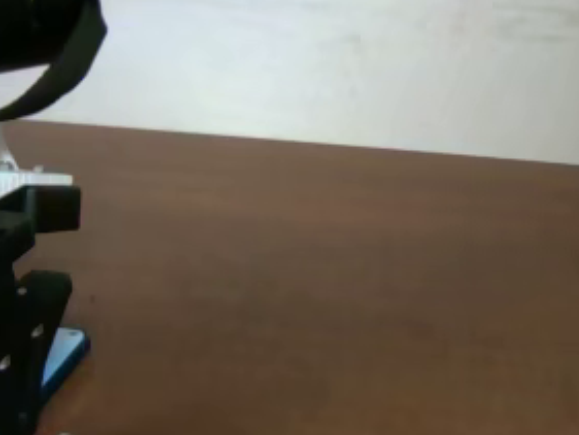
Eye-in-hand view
Comparing how far the surface at (528, 250) and the surface at (81, 415) are from the camera, the farther is the surface at (528, 250).
Straight-line distance, the surface at (528, 250) to the surface at (569, 198): 0.102 m.
The surface at (569, 198) lies at roughly 0.529 m from the camera.
From where the picture was taken, the surface at (305, 242) is about 0.483 m away.
Between the surface at (371, 77) and the surface at (462, 386), the one closer to the camera is the surface at (462, 386).
The surface at (258, 180) lies at roughly 0.575 m from the camera.
From the surface at (462, 386) to the surface at (371, 77) it is 0.336 m.
